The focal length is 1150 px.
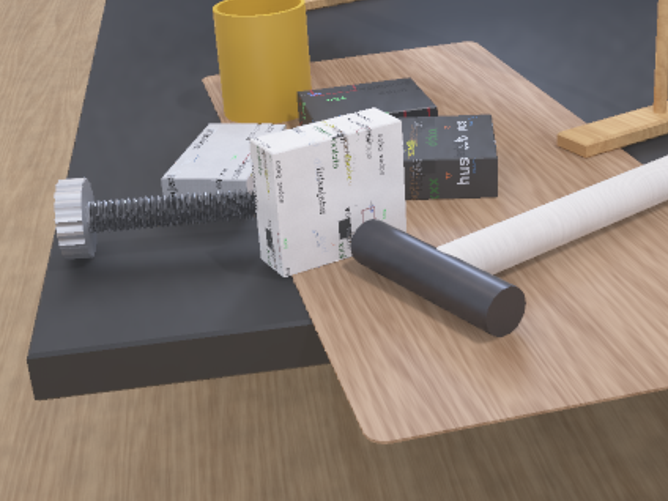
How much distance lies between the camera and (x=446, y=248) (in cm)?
60.8

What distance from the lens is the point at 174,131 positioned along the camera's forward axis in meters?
0.883

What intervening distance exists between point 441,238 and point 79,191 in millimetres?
213

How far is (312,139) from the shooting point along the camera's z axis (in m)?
0.627

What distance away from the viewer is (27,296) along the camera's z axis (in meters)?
1.984

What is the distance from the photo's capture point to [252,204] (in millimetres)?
681

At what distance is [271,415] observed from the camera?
1611 mm

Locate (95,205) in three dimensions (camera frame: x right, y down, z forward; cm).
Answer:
(-14.1, -2.7, 68.0)

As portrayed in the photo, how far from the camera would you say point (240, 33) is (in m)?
0.850

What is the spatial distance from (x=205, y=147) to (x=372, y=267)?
0.194 m

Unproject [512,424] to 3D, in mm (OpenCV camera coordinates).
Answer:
(239, 232, 1553)

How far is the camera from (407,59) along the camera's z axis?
3.310 ft

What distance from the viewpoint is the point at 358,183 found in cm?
64.7

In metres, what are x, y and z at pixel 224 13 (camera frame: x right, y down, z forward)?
(-0.085, -0.185, 0.892)
